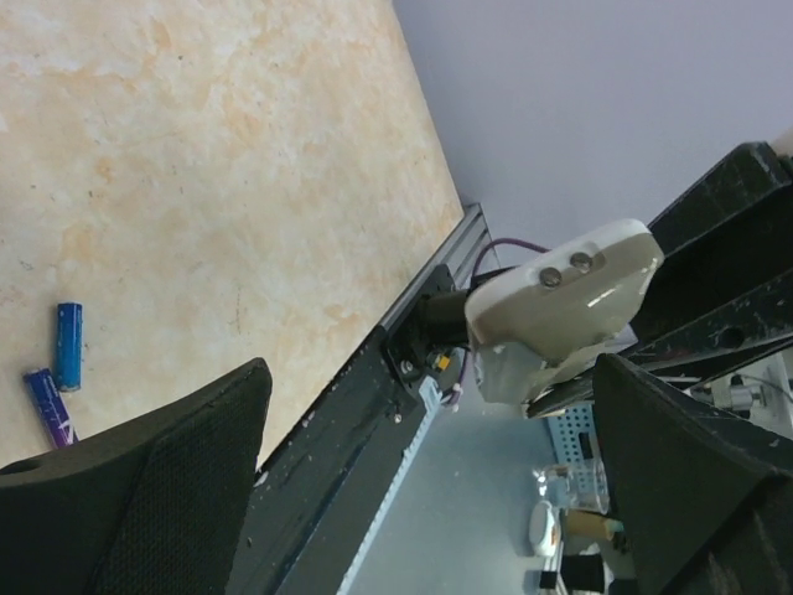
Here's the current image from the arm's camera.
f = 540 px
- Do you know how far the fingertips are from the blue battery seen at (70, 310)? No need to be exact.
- 21 centimeters
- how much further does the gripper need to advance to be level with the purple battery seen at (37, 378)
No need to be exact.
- 5 centimeters
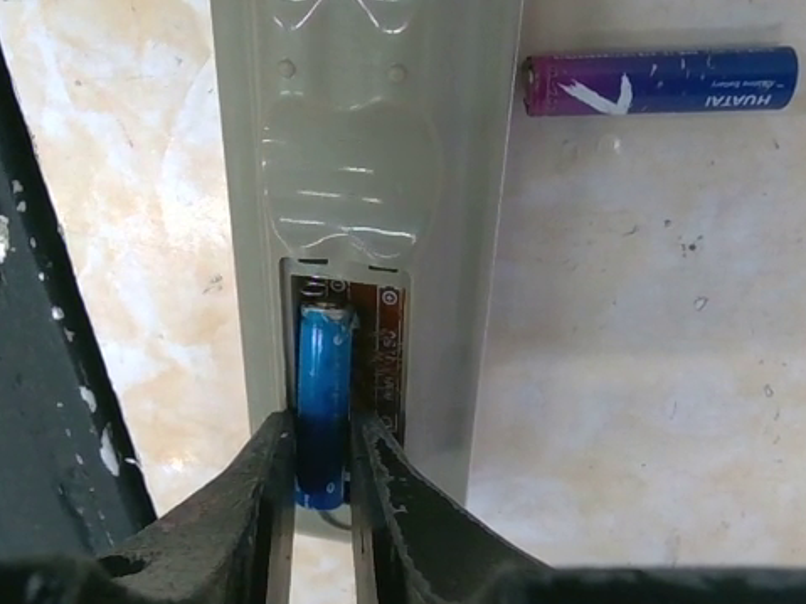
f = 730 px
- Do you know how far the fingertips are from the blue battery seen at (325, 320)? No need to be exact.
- 3 centimeters
